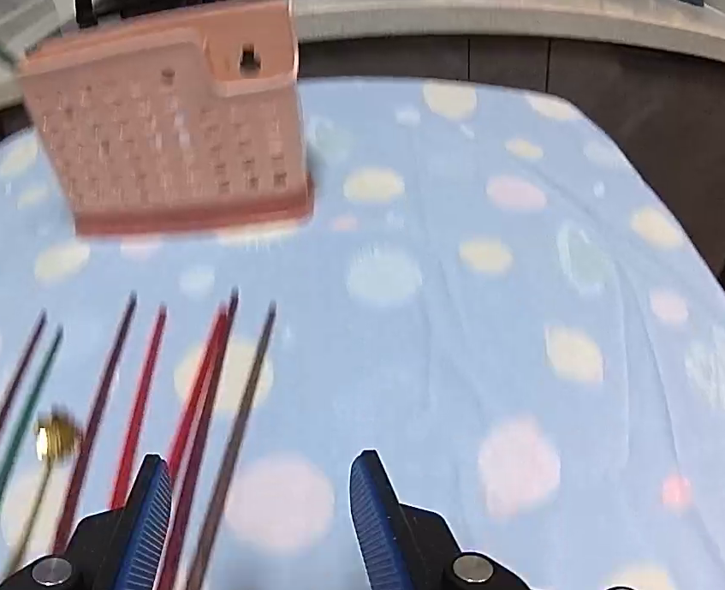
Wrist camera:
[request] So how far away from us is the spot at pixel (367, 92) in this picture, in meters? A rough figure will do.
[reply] 0.49 m.
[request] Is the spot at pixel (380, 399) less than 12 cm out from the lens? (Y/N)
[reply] N.
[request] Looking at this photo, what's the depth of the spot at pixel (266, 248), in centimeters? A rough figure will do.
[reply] 35 cm.
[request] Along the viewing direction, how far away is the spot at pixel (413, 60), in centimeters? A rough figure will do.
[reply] 66 cm.
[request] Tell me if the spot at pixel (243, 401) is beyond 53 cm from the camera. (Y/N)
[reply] N.
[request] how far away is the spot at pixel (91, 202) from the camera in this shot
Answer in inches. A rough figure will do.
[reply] 14 in.
